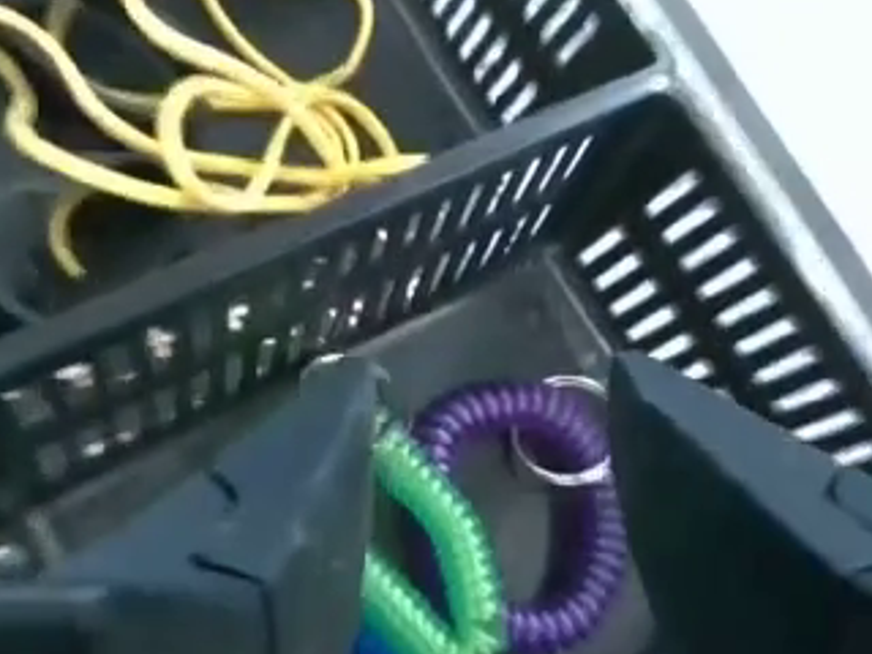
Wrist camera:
Query: What does the arm have to do, in the gripper's frame, to bring its fingertips to the green coil at [445, 652], in inches? A rough figure will do. Write numbers in words.
Result: Left: zero inches, down: three inches and forward: one inch.
Query: Measured only along the gripper's pointing direction, how far away from the fingertips is the purple coil at [480, 410], in inches? A rough figure will do. Write numbers in words.
Result: Three inches.
